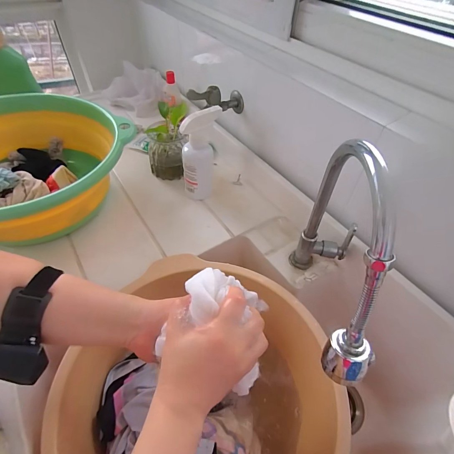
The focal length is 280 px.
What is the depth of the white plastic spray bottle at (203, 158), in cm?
57.7
